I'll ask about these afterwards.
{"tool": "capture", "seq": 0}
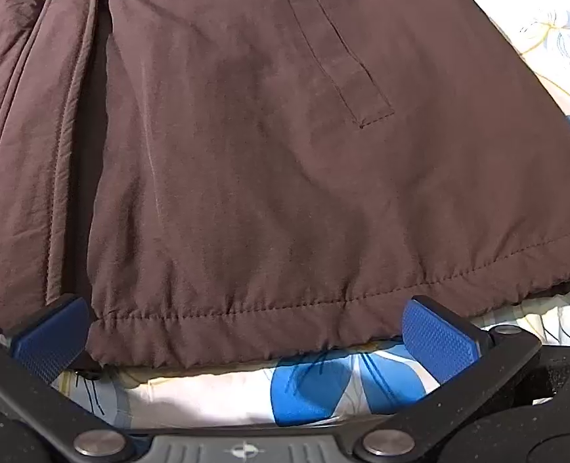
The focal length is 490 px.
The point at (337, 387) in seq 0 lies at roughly 18.6 cm from the camera.
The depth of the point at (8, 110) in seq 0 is 23.6 cm.
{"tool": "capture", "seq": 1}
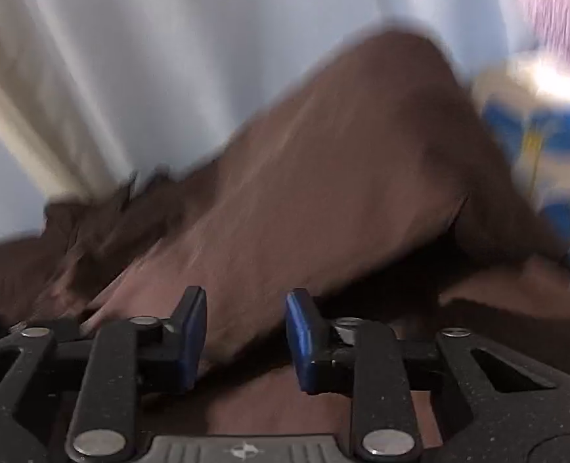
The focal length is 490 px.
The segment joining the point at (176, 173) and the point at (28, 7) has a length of 24.1 cm.
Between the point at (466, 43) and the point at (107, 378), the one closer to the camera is the point at (107, 378).
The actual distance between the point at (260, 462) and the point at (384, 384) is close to 2.6 cm.
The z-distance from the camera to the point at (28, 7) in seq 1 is 38.5 cm.
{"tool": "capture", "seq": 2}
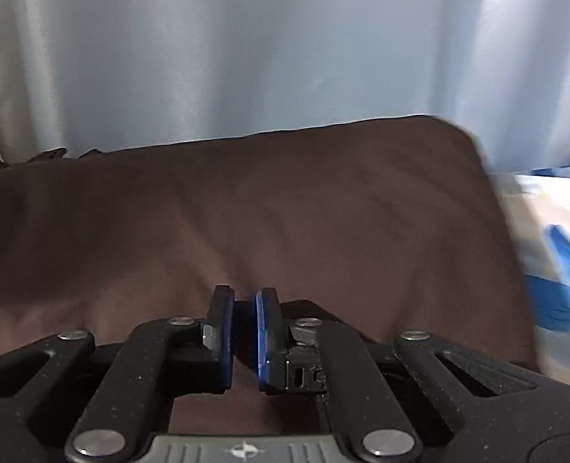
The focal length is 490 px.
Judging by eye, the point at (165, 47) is 32.8 cm from the camera.
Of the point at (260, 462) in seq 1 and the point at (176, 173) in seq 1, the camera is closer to the point at (260, 462) in seq 1.
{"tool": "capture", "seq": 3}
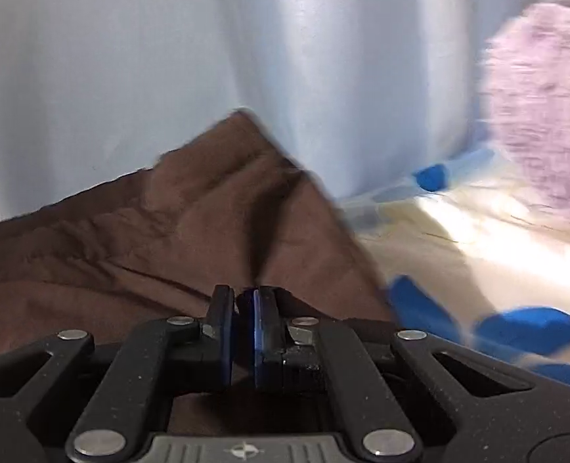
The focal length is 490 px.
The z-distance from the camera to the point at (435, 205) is 21.5 cm.
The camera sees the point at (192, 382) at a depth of 8.9 cm.
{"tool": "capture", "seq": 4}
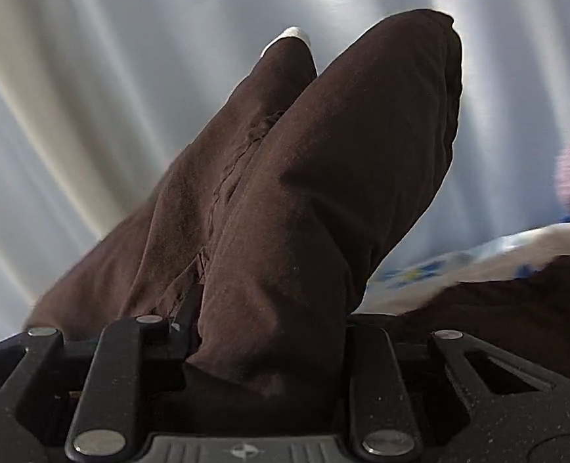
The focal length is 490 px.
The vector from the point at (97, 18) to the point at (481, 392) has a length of 50.2 cm.
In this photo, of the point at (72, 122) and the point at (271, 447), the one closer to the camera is the point at (271, 447).
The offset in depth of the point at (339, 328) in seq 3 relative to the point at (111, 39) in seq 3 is -14.2 cm.
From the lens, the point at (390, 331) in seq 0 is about 18.7 cm away.
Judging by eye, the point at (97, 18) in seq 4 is 44.6 cm from the camera.
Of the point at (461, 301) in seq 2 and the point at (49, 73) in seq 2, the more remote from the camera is the point at (49, 73) in seq 2.
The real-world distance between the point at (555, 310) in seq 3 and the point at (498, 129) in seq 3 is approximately 7.2 cm.
